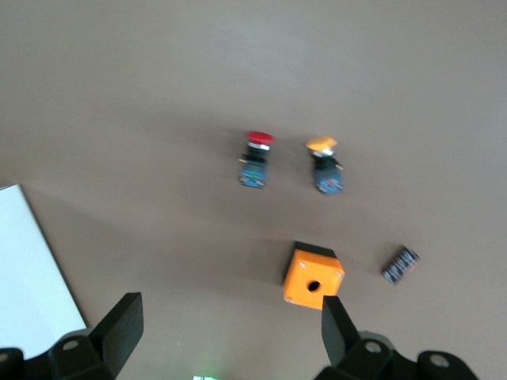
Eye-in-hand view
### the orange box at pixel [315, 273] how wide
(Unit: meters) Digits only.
0.083

